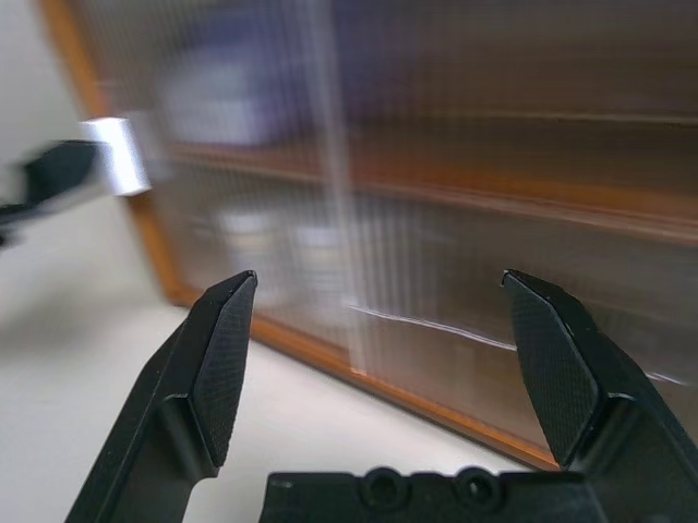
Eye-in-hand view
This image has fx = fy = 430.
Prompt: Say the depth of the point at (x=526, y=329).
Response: About 9.5 centimetres

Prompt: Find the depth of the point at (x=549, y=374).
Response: About 8.2 centimetres

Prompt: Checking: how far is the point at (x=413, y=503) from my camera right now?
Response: About 6.0 centimetres

